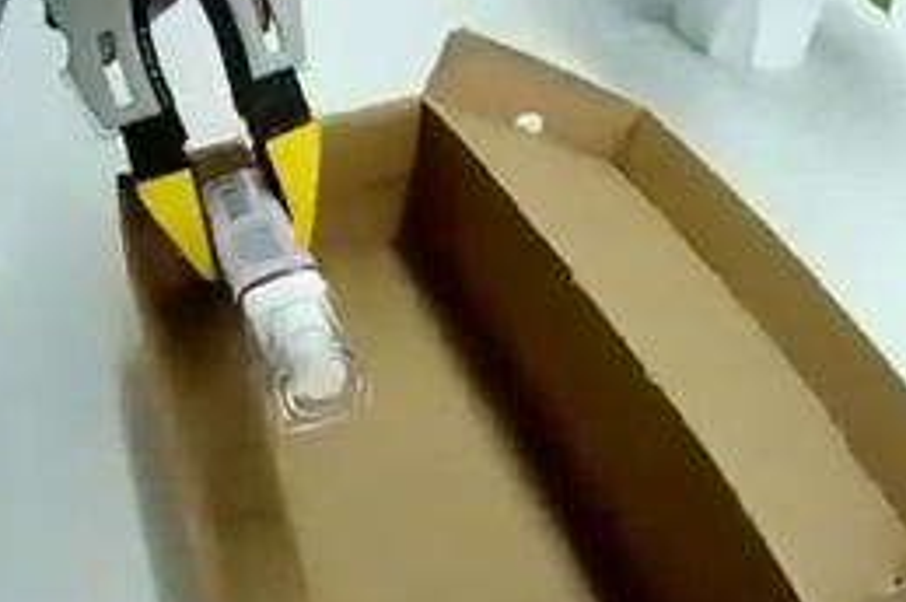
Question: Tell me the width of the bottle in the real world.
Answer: 28 mm

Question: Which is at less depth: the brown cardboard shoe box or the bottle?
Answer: the bottle

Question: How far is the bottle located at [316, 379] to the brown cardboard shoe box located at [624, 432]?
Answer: 121 mm

